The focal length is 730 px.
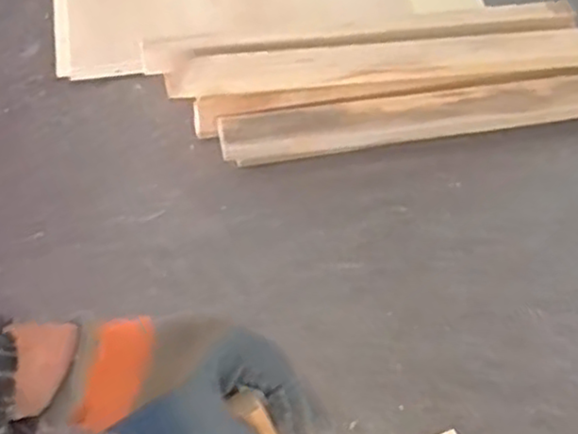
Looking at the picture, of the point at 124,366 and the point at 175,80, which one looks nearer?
the point at 124,366

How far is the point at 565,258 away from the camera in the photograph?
2.182ft

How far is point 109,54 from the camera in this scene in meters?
0.730

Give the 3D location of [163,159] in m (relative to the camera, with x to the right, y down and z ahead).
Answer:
(-0.120, -0.055, 0.697)

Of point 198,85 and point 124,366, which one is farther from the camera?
point 198,85

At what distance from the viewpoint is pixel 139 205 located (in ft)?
2.220

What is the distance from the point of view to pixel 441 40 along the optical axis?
708 millimetres

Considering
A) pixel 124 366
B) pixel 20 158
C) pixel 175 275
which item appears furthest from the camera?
pixel 20 158

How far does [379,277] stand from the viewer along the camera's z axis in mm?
649

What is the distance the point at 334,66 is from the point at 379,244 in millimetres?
177

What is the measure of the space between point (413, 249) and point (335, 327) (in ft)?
0.345

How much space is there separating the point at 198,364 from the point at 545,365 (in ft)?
1.162

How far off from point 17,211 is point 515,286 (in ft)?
1.510

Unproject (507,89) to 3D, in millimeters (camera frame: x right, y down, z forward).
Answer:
(217, -127, 716)

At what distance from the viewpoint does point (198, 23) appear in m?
0.775

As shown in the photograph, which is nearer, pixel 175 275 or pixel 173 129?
pixel 175 275

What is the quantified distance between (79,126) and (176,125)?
0.098 meters

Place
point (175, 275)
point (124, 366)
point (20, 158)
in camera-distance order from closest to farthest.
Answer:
1. point (124, 366)
2. point (175, 275)
3. point (20, 158)

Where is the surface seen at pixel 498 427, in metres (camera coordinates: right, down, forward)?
(0.170, 0.171, 0.588)

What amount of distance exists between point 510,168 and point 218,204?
0.942 ft

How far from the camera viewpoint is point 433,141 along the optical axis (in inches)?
27.93

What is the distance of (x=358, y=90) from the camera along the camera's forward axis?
2.285ft

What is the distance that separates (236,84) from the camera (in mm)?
683
